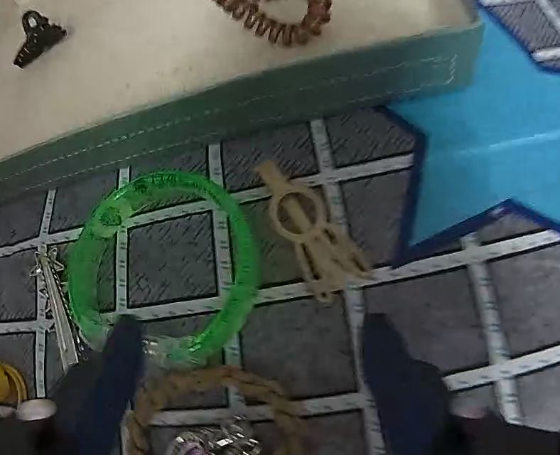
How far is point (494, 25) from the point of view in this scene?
0.167 metres

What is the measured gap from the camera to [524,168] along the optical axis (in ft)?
0.464

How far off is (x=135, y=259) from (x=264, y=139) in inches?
2.74

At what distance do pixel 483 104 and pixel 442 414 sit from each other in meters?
0.125

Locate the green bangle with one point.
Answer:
(165, 261)

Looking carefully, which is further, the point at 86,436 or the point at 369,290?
the point at 369,290

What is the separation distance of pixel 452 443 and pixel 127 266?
0.134m

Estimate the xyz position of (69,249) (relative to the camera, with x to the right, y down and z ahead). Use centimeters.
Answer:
(-9.1, 1.0, 17.4)

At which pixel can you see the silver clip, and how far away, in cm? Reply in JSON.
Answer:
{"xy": [55, 297], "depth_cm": 16.6}

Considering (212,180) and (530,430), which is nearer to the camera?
(530,430)

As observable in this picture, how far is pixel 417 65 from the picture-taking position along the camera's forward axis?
0.469ft

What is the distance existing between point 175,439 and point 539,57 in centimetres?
20.9

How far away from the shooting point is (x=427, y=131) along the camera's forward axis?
15.6 cm

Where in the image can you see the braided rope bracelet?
[219,432]

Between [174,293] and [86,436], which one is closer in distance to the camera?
[86,436]

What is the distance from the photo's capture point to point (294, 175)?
0.162m

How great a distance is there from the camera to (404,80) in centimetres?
15.1

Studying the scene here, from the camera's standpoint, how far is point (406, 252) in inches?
5.57

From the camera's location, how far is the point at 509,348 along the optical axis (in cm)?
12.1

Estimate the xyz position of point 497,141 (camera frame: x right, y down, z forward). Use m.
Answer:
(0.082, -0.031, 0.147)
